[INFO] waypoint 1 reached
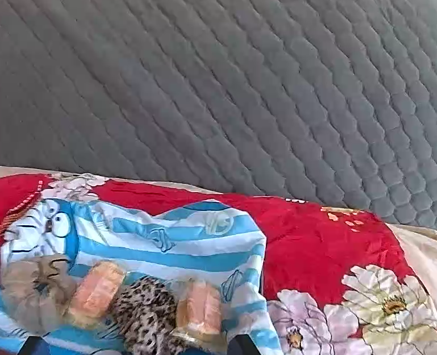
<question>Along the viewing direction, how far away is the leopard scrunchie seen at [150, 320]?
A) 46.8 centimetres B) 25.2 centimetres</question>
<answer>B</answer>
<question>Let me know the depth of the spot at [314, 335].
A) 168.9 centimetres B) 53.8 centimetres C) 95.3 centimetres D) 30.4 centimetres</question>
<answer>D</answer>
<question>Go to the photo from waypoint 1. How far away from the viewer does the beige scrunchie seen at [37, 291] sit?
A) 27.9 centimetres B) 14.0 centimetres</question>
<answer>A</answer>
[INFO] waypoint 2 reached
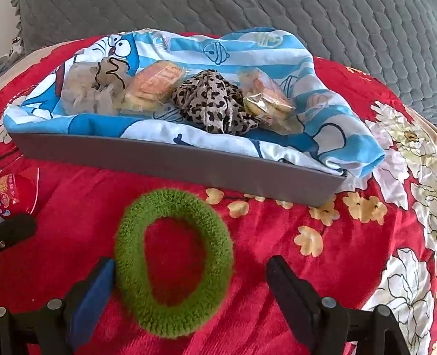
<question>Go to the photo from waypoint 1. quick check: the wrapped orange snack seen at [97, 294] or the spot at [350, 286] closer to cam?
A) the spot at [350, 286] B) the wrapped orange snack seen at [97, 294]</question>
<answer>B</answer>
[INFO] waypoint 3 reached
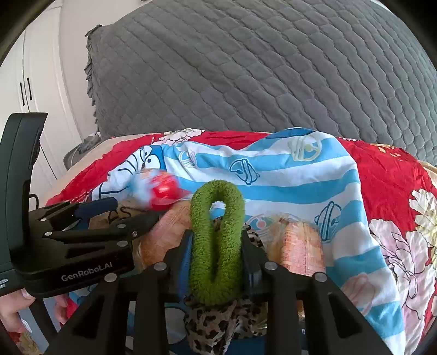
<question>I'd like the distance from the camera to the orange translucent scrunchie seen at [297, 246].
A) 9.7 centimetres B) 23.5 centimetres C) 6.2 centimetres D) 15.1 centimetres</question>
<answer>A</answer>
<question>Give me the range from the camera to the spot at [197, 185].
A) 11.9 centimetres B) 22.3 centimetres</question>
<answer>B</answer>
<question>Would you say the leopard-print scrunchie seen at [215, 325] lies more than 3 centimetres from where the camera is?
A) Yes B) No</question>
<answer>A</answer>
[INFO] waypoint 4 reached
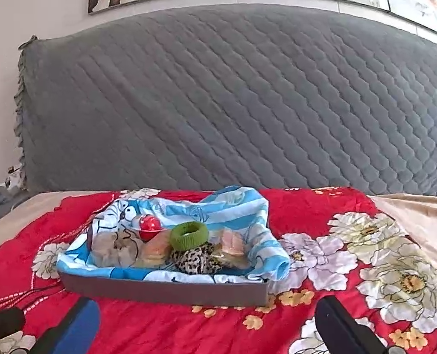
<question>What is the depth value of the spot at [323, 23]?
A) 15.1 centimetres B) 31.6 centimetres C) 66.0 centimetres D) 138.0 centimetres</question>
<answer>C</answer>
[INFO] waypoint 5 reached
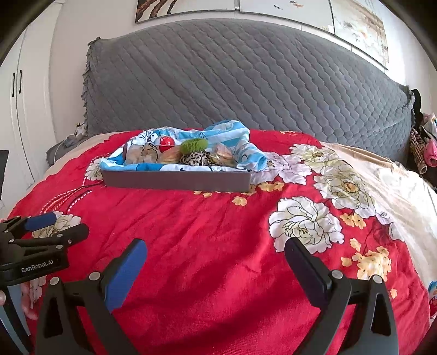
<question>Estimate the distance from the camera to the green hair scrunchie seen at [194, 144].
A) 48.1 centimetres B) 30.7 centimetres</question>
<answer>B</answer>
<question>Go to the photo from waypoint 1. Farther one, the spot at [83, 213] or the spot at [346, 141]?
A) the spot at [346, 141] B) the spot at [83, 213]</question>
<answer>A</answer>
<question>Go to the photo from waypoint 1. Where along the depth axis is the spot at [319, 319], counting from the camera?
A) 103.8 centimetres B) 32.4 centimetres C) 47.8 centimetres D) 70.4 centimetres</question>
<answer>B</answer>
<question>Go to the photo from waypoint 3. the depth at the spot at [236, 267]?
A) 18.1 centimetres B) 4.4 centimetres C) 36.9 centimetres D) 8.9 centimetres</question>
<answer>D</answer>
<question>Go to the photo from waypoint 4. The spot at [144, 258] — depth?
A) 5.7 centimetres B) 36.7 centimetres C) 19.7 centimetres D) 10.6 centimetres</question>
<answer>B</answer>
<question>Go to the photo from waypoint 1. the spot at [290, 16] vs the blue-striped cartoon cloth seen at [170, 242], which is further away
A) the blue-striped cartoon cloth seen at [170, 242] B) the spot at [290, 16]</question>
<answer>B</answer>
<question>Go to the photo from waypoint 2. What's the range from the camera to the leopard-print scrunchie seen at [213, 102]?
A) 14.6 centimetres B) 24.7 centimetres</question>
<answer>A</answer>
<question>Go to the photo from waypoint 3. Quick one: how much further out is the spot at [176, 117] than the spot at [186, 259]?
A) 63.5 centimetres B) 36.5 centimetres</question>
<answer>B</answer>
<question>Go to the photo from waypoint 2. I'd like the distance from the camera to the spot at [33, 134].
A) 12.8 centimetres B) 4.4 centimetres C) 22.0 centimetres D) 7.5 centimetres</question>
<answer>A</answer>
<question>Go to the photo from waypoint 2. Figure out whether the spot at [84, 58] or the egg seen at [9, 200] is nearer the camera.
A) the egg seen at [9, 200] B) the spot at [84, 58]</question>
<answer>A</answer>
